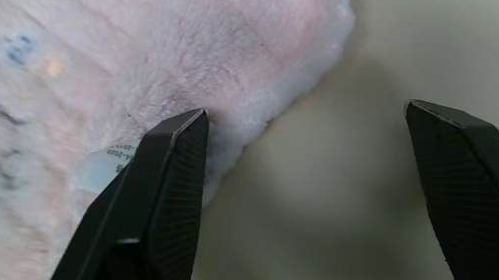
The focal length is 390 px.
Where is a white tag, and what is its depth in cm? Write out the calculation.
Location: (102, 166)
Opposite edges: (81, 189), (121, 144)
Size in the image = sqrt((121 - 81)^2 + (189 - 144)^2) = 60 px
Actual size: about 1.3 cm
Depth = focal length * actual size / size in the image = 390 * 1.3 / 60 = 8.4 cm
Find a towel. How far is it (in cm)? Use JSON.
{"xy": [127, 1], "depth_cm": 11.7}
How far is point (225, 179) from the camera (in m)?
0.100
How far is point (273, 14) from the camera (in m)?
0.109
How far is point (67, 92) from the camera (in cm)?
10.7
